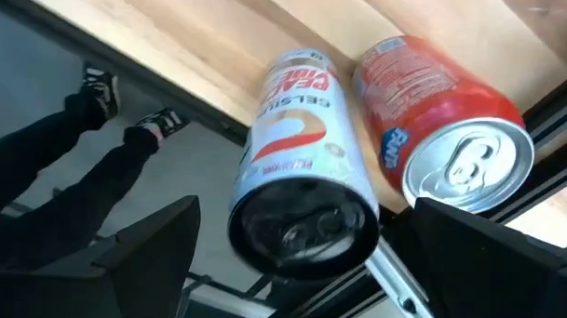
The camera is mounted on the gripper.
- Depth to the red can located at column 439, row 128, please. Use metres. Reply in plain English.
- The camera's distance to the red can located at column 439, row 128 comes out to 0.124 metres.
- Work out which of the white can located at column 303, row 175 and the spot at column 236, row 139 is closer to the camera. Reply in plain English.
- Between the spot at column 236, row 139 and the white can located at column 303, row 175, the nearer to the camera turns out to be the white can located at column 303, row 175.
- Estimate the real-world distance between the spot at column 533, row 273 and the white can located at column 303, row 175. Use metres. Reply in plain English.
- The distance from the spot at column 533, row 273 to the white can located at column 303, row 175 is 0.062 metres.
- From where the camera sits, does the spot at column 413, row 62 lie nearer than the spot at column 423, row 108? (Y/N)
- N
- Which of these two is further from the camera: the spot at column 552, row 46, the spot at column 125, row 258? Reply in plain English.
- Comparing the spot at column 125, row 258 and the spot at column 552, row 46, the more distant object is the spot at column 552, row 46.
